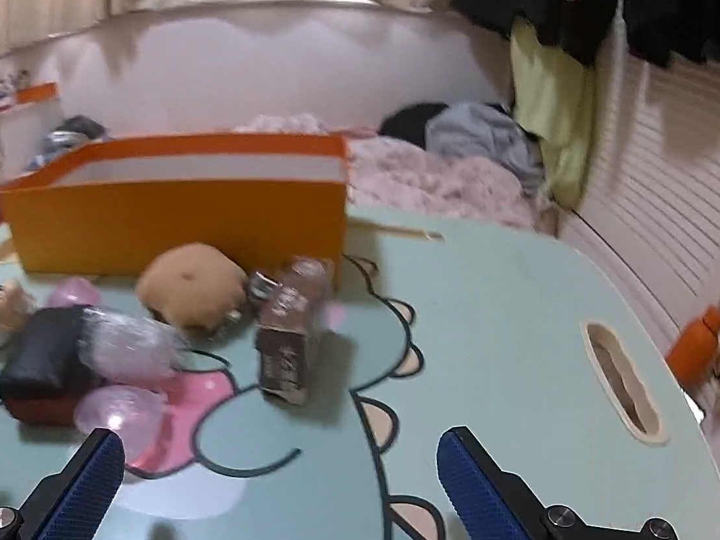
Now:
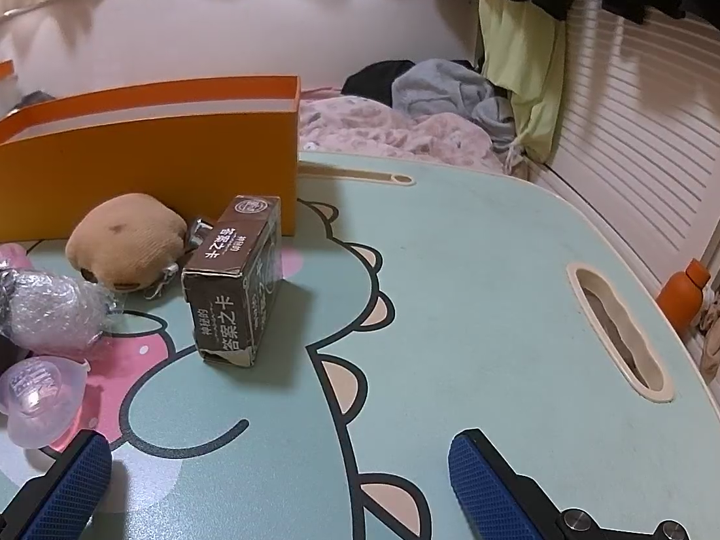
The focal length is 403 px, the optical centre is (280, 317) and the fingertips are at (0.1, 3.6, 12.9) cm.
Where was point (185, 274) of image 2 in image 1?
[257, 327]
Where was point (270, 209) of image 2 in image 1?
[326, 272]
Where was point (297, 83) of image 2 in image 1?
[344, 144]
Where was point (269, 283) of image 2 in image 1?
[320, 334]
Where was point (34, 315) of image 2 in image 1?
[117, 350]
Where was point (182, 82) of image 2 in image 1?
[237, 136]
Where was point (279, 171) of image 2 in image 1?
[329, 233]
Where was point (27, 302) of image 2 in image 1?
[111, 337]
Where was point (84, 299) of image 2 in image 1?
[162, 339]
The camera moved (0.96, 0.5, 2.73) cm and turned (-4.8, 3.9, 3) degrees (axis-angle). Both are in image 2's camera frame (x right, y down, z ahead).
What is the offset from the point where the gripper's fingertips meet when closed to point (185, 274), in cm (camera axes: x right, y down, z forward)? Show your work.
Same point in image 1: (257, 327)
Lens distortion: small
Corrected for the turn = (257, 327) rotated by (4.8, -3.9, -3) degrees = (229, 295)
Disparity in x = 229 - 185 = 44 px
Pixels from centre = 229 - 280 = -51 px
Depth = (focal length · move right - pixels from centre · move ahead) / disparity = (403 · 0.96 - (-51) · 2.73) / 44 = (386.88 - (-139.23)) / 44 = 526.11 / 44 = 12.0 cm
Right of the camera = (x - centre x) · depth / focal length = (185 - 280) · 12.0 / 403 = -2.8 cm
Down from the camera = (y - centre y) · depth / focal length = (274 - 317) · 12.0 / 403 = -1.3 cm
Offset = (right, down, depth) - fingertips = (-2.8, -1.3, 12.0) - (0.1, 3.6, 12.9) = (-2.9, -4.9, -0.9) cm
Between the fingers? no
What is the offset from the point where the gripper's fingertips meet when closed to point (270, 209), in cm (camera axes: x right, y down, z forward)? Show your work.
Same point in image 1: (326, 272)
Lens distortion: too large to triangulate
Depth ≈ 14.2 cm
Right of the camera = (x - centre x) · depth / focal length = (270 - 280) · 14.2 / 403 = -0.4 cm
Down from the camera = (y - centre y) · depth / focal length = (209 - 317) · 14.2 / 403 = -3.8 cm
Offset = (right, down, depth) - fingertips = (-0.4, -3.8, 14.2) - (0.1, 3.6, 12.9) = (-0.5, -7.4, 1.3) cm
Between the fingers? no
